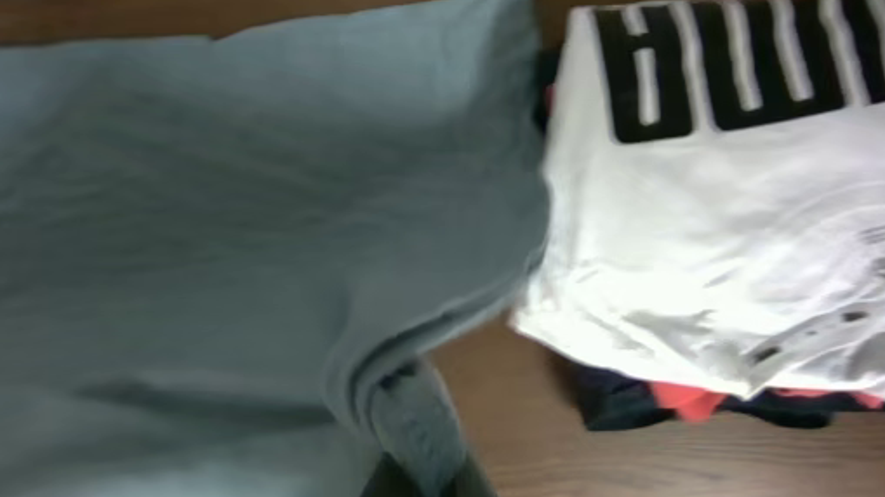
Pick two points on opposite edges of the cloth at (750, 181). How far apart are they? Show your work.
Real size ≈ 23.1 cm
Opposite edges: (750, 2), (750, 397)
Apparent size = 397 - 2 = 395 px
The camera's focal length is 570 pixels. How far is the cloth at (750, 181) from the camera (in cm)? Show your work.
Depth = focal length × real size / apparent size = 570 × 23.1 / 395 = 33.3 cm
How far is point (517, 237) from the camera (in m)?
0.342
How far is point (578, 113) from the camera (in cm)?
32.0
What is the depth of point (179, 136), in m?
0.407
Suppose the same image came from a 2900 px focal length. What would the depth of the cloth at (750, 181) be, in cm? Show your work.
Depth = focal length × real size / apparent size = 2900 × 23.1 / 395 = 169.6 cm
